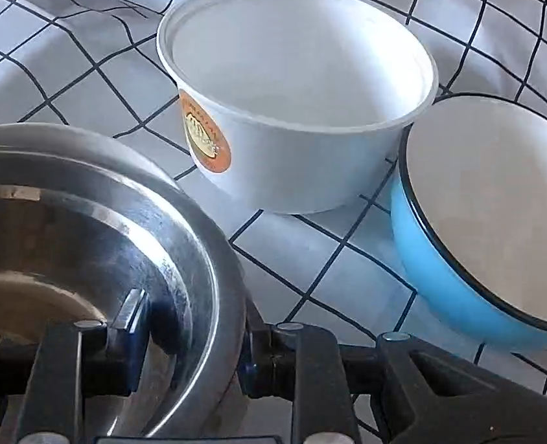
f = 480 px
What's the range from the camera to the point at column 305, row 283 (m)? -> 0.23m
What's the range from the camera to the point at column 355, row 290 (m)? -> 0.23m
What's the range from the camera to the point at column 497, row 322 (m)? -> 0.16m
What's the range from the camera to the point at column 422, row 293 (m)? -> 0.19m
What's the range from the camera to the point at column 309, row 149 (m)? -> 0.19m
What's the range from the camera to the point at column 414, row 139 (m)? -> 0.20m
